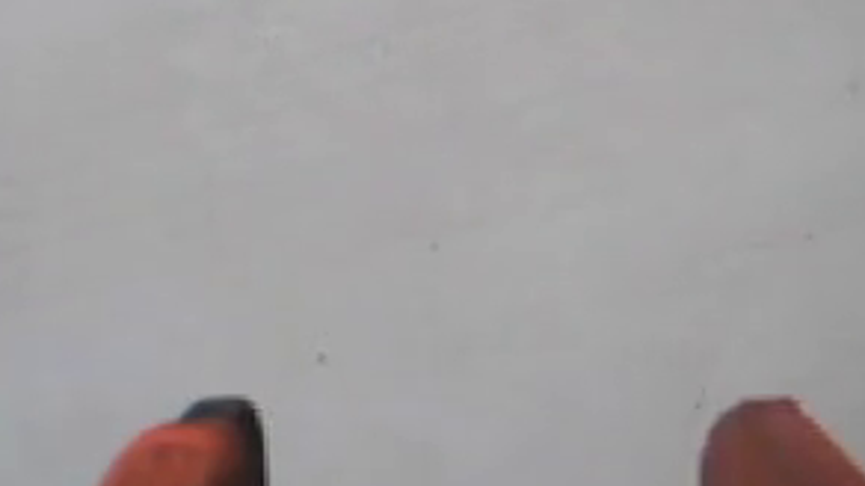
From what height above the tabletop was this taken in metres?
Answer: 0.281 metres
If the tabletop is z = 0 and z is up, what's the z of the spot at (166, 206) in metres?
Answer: 0.000 metres
